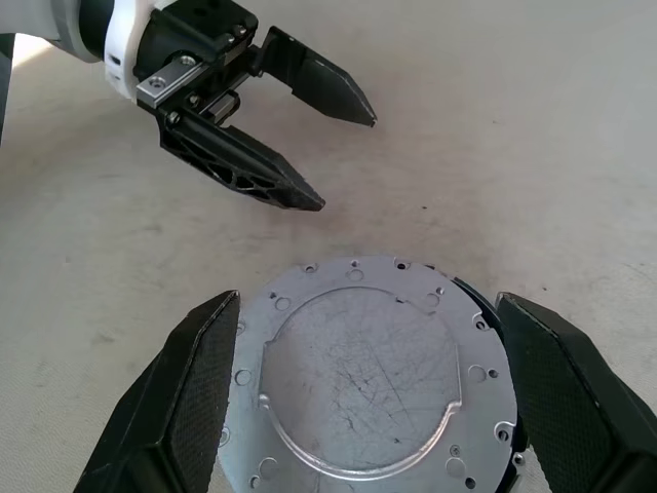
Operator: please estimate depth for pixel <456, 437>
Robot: 4.3 inches from the camera.
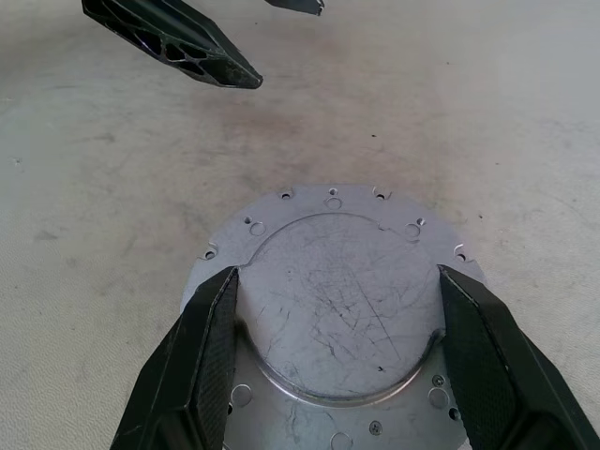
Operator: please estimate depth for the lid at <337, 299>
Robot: 3.9 inches from the camera.
